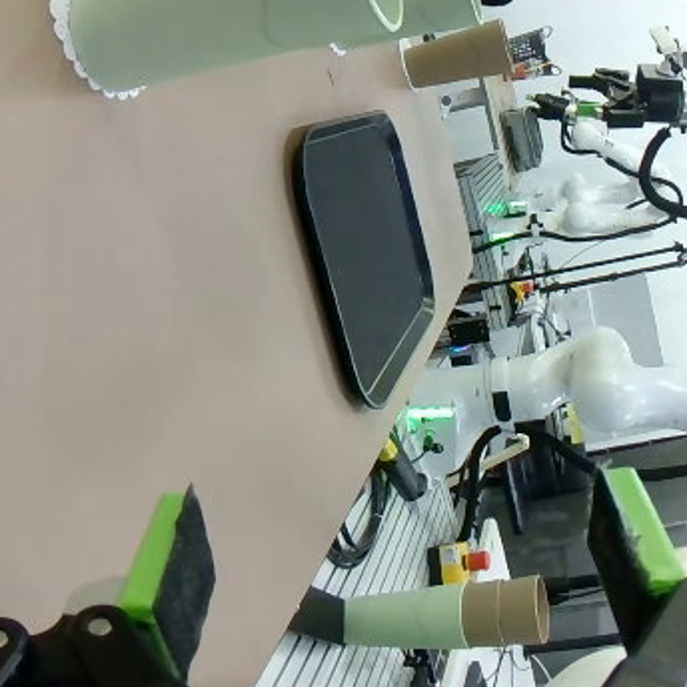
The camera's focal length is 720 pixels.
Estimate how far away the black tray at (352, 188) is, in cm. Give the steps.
Actual size ~ 27.7 cm
Edges: (335, 122), (399, 375)
Size in pixels = sqrt((399 - 335)**2 + (375 - 122)**2) = 261 px
Depth = focal length * actual size / size in pixels = 720 * 27.7 / 261 = 76.4 cm
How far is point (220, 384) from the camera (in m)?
0.42
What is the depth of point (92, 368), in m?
0.31
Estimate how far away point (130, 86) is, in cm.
35.1
